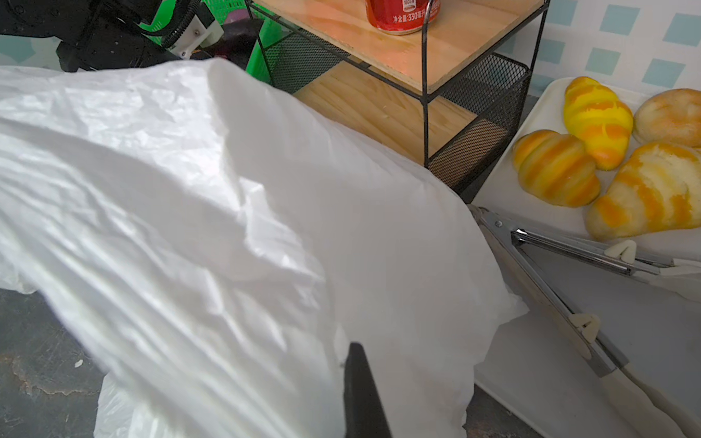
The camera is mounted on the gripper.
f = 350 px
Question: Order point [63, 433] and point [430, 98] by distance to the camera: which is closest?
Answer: Point [430, 98].

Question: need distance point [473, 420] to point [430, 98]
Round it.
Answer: Around 23 cm.

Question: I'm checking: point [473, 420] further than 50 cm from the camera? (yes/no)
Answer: No.

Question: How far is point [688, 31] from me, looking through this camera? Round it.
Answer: Around 35 cm.

